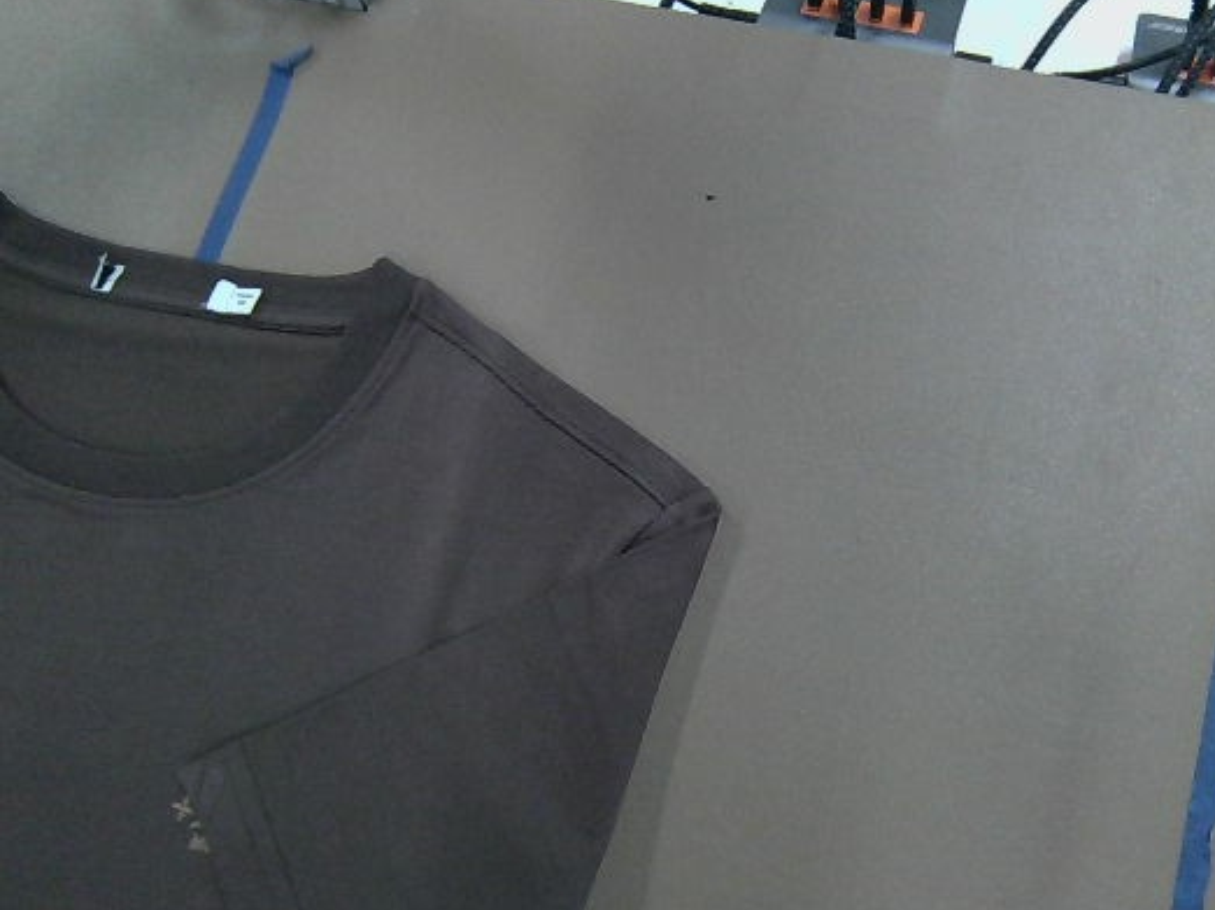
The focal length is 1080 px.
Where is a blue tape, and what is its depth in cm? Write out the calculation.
Pixel: (282, 70)
Edge pixels: (201, 259), (292, 55)
Apparent size = sqrt((292 - 201)^2 + (259 - 55)^2) = 223 px
Physical size: about 9.3 cm
Depth = focal length * physical size / apparent size = 1080 * 9.3 / 223 = 45.0 cm
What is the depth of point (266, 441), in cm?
39.7
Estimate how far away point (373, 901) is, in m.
0.352
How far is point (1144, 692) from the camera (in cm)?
35.5
